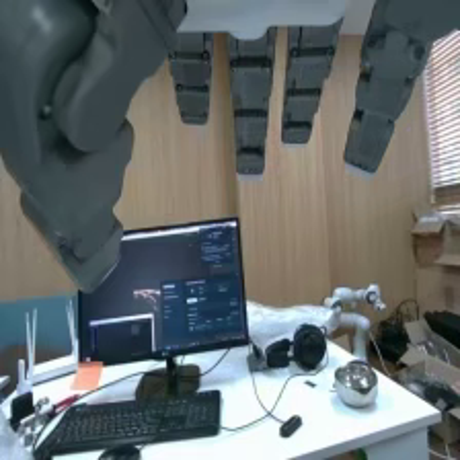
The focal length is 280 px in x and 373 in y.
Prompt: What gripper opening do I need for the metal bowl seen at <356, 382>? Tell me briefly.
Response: 105mm or so.

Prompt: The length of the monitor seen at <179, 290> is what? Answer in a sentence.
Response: It's 543mm long.

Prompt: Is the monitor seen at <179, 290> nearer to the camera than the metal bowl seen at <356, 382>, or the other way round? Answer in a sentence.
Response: The metal bowl is in front.

